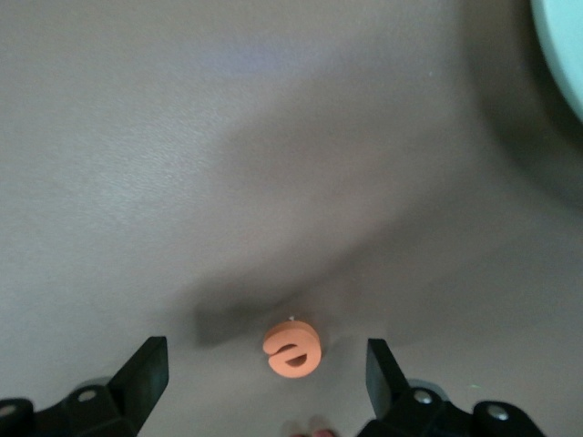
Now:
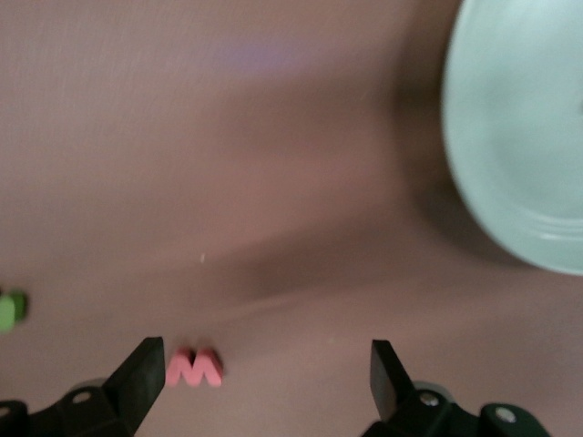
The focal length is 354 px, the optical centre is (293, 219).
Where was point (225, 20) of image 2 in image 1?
[255, 39]
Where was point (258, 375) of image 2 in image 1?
out of view
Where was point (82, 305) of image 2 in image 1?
[170, 406]
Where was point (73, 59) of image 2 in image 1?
[110, 132]
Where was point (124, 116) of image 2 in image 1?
[172, 176]
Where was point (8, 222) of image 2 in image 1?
[78, 327]
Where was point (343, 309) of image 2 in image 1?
[480, 339]
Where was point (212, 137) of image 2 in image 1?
[271, 171]
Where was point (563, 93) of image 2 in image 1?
out of view
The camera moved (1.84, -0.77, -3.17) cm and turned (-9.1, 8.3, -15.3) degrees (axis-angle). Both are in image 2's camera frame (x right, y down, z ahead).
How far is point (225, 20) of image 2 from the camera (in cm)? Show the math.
In image 1: (255, 39)
Lens distortion: small
Corrected for the turn = (255, 39) rotated by (9.1, -8.3, 15.3) degrees = (259, -54)
Shift in y = -54 − 20 = -74 px
Pixels from centre = -54 − 219 = -273 px
Depth = (focal length × move down − pixels from centre × move ahead) ÷ shift = (354 × (-0.77) − (-273) × (-3.17)) ÷ (-74) = (-272.58 − 865.41) ÷ (-74) = -1137.99 ÷ (-74) = 15.4 cm
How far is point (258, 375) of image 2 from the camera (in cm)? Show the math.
In image 1: out of view, so can't triangulate
Depth ≈ 23.4 cm
